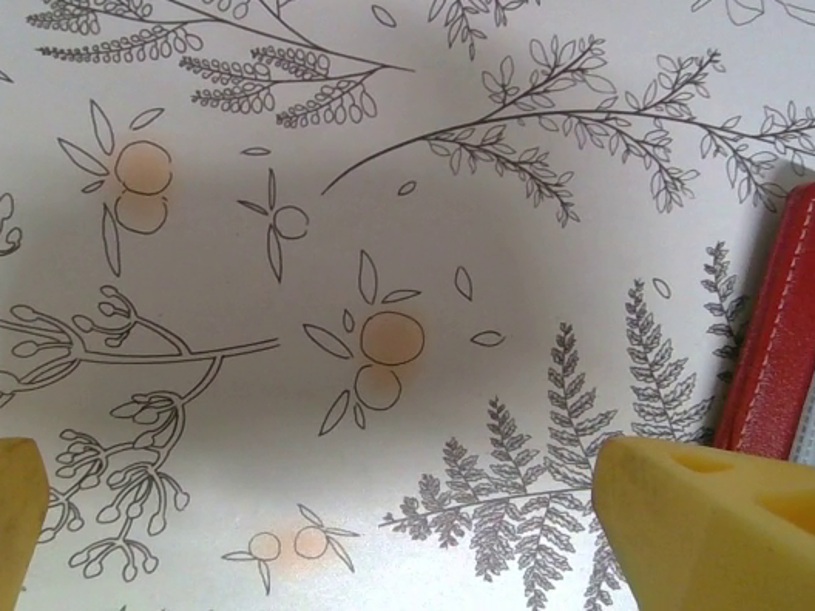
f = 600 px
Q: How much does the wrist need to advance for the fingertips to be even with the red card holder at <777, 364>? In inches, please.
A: Still 1.1 inches.
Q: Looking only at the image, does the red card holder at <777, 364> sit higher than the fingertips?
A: Yes.
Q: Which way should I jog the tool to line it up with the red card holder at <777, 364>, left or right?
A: My answer: right.
